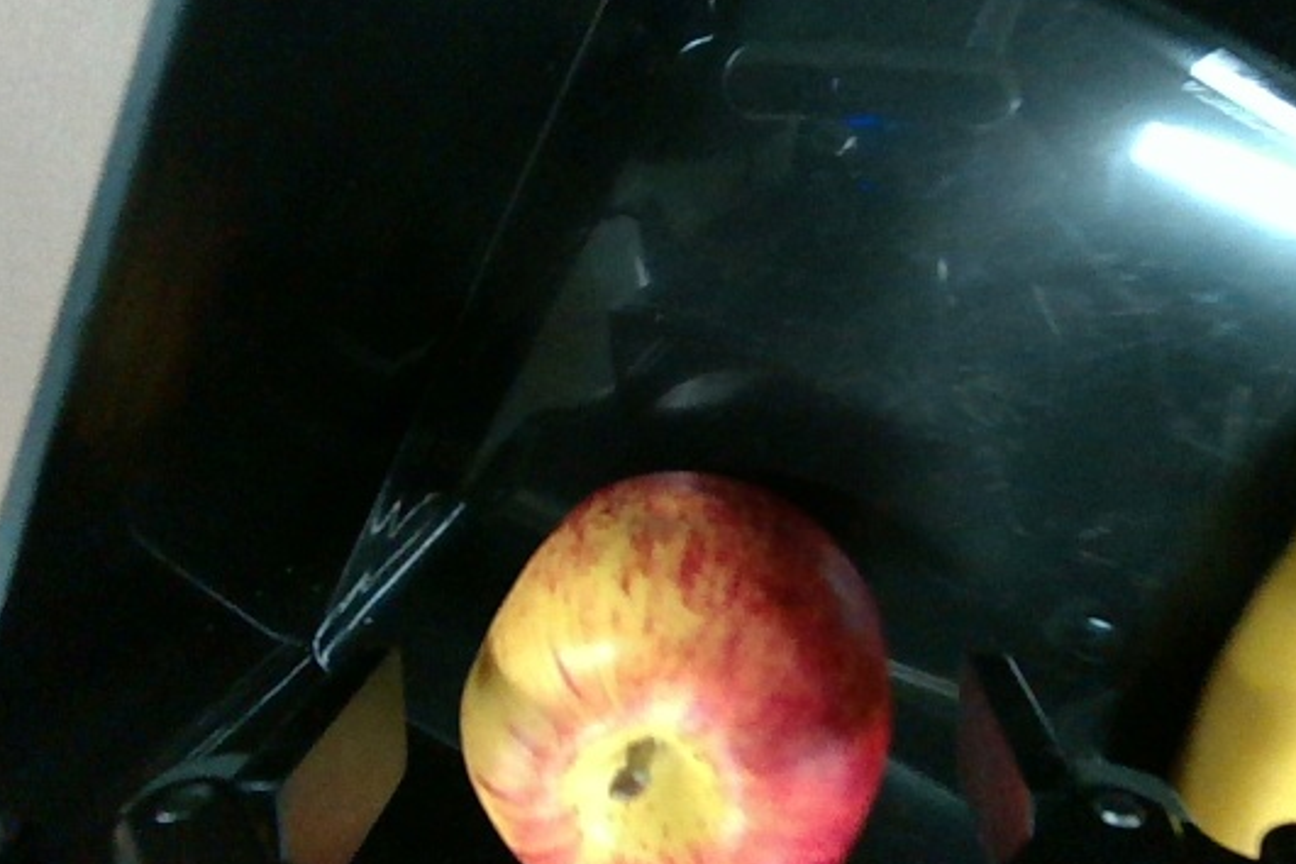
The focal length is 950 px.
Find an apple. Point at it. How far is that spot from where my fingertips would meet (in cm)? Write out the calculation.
Where the fingertips would meet: pixel (680, 702), depth ~ 16.4 cm
Apple: pixel (674, 701), depth ~ 14.0 cm
Ahead = object depth - fingertip depth = 14.0 - 16.4 = -2.4 cm
Right of the fingertips ~ 0.1 cm
Down from the fingertips ~ -0.9 cm
Distance = sqrt(ahead**2 + right**2 + down**2) = sqrt((-2.4)**2 + 0.1**2 + (-0.9)**2) = 2.6 cm
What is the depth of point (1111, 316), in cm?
18.0
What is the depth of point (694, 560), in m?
0.15
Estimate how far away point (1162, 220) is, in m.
0.17
